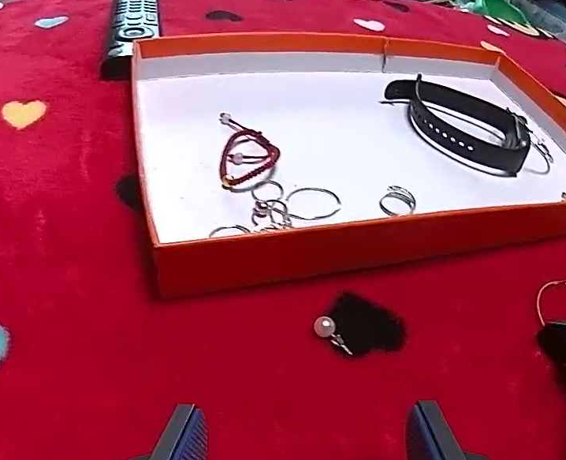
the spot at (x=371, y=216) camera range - 0.232 m
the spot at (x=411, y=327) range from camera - 0.187 m
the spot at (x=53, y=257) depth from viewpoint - 0.188 m
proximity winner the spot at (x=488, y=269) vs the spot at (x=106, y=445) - the spot at (x=106, y=445)
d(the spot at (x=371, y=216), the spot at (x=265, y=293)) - 0.072 m
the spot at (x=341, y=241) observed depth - 0.187 m
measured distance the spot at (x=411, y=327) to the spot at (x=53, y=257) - 0.151 m
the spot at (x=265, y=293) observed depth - 0.190 m
